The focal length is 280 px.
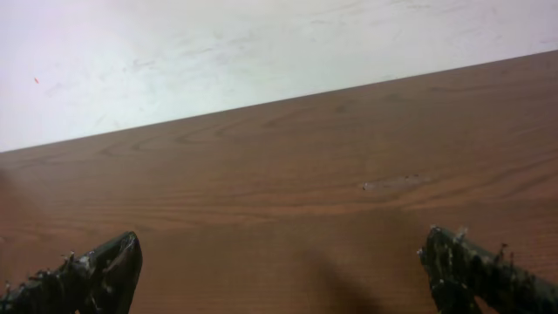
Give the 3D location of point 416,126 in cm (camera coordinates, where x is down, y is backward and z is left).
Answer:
(-4.2, -41.3, -20.5)

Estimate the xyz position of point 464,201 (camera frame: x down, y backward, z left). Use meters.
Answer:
(0.048, -0.289, -0.193)

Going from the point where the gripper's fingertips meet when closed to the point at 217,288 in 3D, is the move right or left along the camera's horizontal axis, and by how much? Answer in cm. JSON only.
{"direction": "left", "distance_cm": 5.9}

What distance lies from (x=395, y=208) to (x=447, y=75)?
0.348 meters

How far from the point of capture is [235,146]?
19.69 inches

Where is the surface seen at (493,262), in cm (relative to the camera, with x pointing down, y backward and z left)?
(2.6, -6.7, -5.2)

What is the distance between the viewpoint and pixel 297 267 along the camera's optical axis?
27.8 cm

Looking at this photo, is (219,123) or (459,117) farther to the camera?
(219,123)

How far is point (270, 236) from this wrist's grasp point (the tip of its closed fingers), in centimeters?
23.0

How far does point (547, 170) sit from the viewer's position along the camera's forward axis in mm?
294

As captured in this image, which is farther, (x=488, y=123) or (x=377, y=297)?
(x=488, y=123)

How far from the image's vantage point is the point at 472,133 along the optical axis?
14.62 inches

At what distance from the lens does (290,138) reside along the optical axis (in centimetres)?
47.8

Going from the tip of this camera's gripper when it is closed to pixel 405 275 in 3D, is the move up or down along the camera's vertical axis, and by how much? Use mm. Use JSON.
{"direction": "down", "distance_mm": 69}

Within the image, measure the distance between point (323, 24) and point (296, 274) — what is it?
44.1cm

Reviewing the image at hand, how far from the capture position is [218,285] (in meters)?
0.284

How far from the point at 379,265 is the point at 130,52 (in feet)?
2.056

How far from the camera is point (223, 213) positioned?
36.9 centimetres

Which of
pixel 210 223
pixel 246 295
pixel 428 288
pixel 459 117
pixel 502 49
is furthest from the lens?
pixel 502 49

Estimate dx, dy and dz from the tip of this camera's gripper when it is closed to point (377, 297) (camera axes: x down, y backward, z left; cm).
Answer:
(8.4, -14.1, -8.4)

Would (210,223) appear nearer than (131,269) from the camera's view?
No

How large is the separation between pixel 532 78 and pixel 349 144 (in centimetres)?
30.9

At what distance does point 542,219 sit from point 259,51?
493 mm

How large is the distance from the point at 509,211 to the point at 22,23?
2.979 feet

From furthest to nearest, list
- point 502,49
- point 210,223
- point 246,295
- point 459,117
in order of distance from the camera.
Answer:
1. point 502,49
2. point 459,117
3. point 210,223
4. point 246,295

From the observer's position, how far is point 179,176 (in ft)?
1.542

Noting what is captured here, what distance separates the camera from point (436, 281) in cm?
8.8
